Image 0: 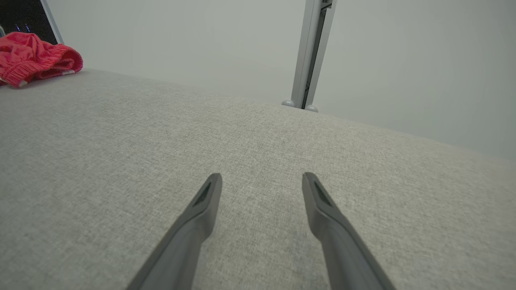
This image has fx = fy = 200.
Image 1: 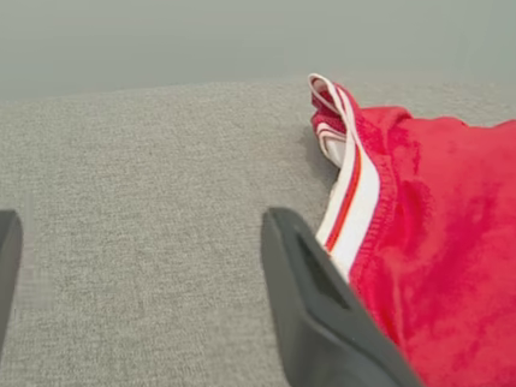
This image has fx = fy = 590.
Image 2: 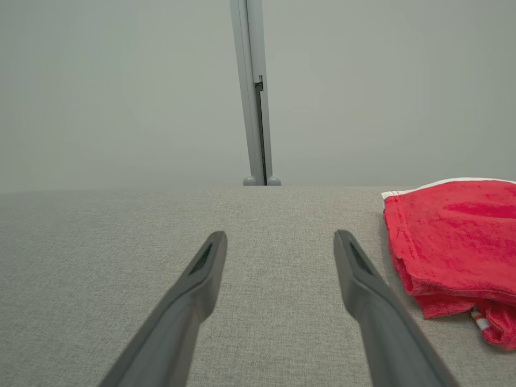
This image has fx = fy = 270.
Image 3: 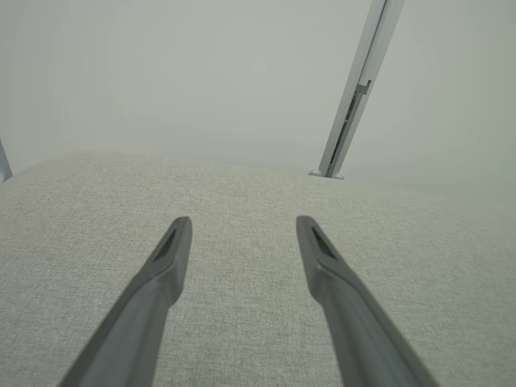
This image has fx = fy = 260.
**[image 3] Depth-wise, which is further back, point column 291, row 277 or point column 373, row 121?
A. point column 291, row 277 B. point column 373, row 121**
B

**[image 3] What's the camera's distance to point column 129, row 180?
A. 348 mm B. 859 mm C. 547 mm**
A

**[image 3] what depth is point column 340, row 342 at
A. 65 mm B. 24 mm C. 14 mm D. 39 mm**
A

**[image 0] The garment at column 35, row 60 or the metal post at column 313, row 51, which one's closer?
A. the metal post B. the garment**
B

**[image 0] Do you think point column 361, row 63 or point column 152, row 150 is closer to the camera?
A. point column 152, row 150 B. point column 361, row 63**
A

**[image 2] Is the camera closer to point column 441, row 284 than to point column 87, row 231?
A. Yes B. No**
A

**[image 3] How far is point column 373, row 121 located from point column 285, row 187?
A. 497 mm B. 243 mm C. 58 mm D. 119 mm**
A

